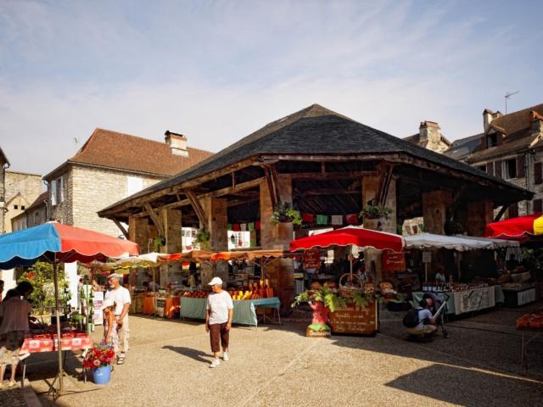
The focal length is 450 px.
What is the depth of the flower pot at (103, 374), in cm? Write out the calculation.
Edge pixels: (92, 374), (111, 374)
Real span ≈ 27.6 cm
Span in pixels = 111 − 92 = 19 px
Depth = focal length × real span ÷ span in pixels = 450 × 27.6 ÷ 19 = 653.7 cm
